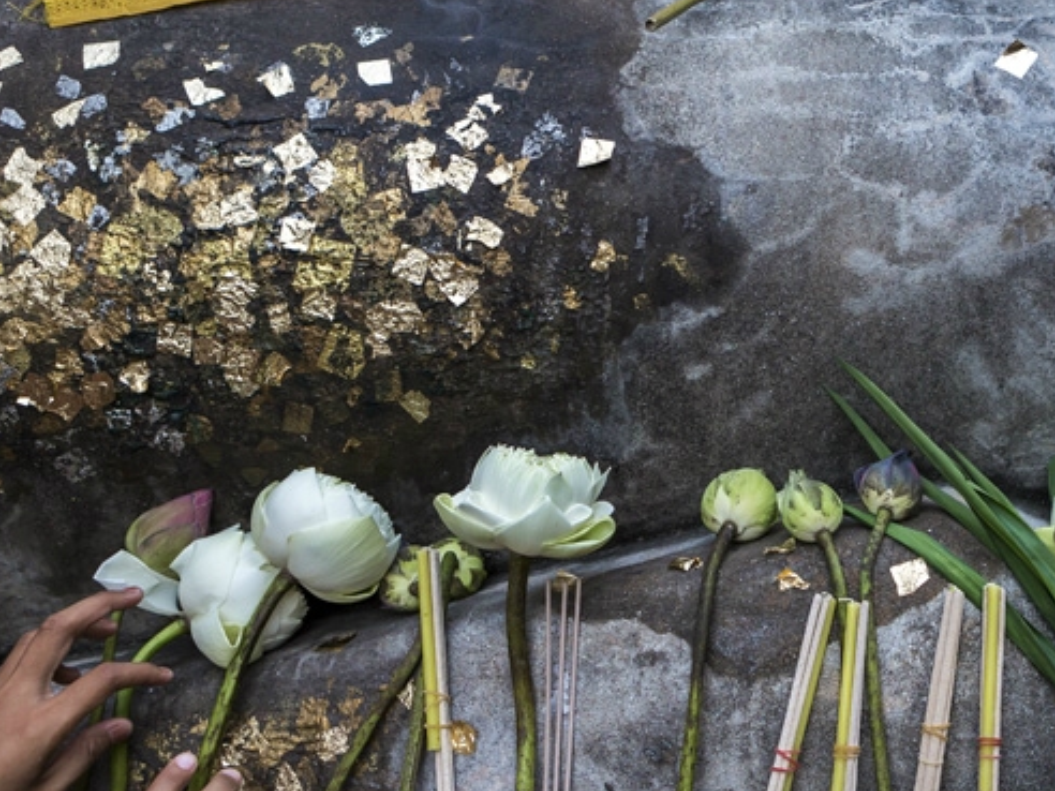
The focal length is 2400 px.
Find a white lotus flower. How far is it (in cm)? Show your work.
Position in the image: (530, 504)
Edge pixels: (436, 500), (610, 509)
Size in pixels = √((610 - 436)² + (509 - 500)²) = 174 px
Real size ≈ 9.4 cm
Distance from the camera = focal length · real size / size in pixels = 2400 · 9.4 / 174 = 129.7 cm
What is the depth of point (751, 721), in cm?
134.3
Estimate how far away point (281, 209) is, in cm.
138.9
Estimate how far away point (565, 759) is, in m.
1.335
